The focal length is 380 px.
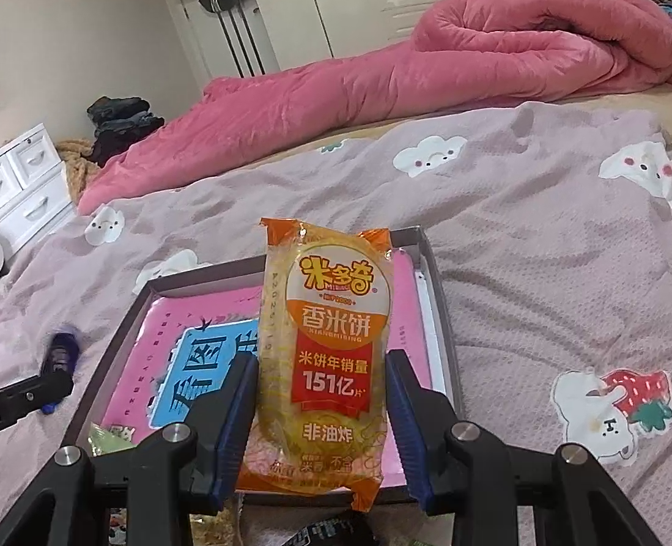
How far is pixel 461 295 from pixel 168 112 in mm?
3061

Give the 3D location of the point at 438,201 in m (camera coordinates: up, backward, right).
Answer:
(0.072, -0.368, 0.105)

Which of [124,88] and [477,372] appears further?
[124,88]

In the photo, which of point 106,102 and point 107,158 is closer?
point 107,158

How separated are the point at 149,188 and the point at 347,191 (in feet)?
1.555

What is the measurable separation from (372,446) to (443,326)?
0.526ft

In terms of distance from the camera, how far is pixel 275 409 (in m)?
0.101

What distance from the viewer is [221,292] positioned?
0.380m

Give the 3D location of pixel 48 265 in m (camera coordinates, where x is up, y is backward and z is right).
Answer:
(0.011, -0.522, -0.506)

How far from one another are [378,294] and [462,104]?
658 mm

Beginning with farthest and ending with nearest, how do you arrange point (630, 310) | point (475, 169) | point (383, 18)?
point (383, 18) → point (475, 169) → point (630, 310)

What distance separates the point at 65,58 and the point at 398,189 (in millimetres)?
2408

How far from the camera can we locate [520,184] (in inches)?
13.57

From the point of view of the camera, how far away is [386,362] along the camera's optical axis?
4.44 inches

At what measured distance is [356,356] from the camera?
0.110 metres

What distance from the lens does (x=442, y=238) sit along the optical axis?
1.132ft

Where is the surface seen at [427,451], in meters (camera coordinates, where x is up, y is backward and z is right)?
(-0.038, -0.072, 0.020)

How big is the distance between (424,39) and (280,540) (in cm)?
102.1

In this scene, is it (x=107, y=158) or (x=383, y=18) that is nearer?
(x=107, y=158)

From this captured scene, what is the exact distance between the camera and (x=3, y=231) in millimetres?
1058

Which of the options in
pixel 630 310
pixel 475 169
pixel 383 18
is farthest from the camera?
pixel 383 18

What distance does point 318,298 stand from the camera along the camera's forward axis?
11.6 cm

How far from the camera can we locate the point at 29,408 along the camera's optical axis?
15.8cm
